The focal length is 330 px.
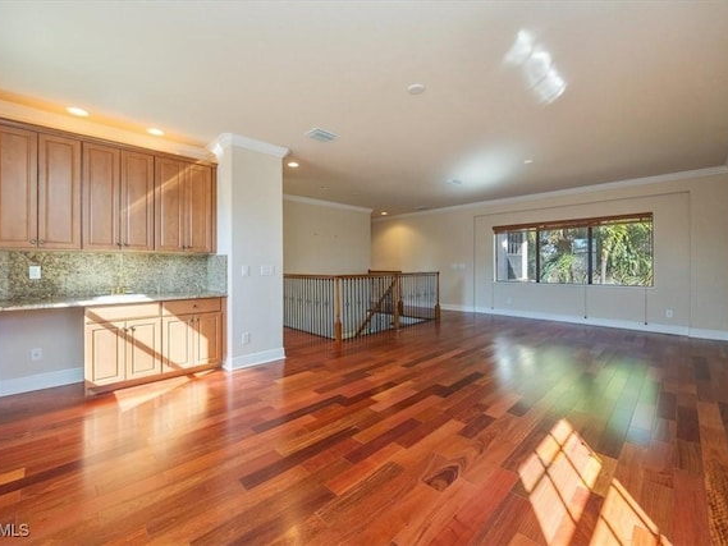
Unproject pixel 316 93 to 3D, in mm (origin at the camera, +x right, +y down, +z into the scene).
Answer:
(-419, -1550, 2840)

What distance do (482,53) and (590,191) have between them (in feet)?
18.0

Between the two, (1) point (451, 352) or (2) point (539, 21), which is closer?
(2) point (539, 21)

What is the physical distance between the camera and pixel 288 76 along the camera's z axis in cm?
256

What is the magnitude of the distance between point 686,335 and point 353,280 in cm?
562

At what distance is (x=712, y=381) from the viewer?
3.56 meters

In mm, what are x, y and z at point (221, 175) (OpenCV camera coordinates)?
(-1727, -1174, 3914)

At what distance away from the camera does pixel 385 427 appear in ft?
8.10

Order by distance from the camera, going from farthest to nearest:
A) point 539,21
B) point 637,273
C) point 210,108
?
point 637,273 > point 210,108 > point 539,21

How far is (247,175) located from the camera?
12.7ft

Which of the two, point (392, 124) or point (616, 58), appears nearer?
point (616, 58)

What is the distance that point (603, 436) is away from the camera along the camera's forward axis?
2.42 meters

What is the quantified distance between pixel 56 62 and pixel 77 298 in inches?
82.1

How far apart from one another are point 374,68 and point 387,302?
4.84m

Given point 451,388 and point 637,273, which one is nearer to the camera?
point 451,388

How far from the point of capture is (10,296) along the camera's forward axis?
3.02 metres

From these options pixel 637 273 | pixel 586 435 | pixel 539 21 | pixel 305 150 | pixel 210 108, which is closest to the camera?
pixel 539 21

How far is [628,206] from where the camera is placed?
6.22 metres

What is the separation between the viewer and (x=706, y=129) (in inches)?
151

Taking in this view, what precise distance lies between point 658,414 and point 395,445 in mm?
2221

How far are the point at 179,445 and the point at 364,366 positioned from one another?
85.6 inches

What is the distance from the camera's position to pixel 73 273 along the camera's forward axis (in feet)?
11.0

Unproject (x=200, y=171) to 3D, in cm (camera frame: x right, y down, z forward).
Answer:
(-198, -121, 388)
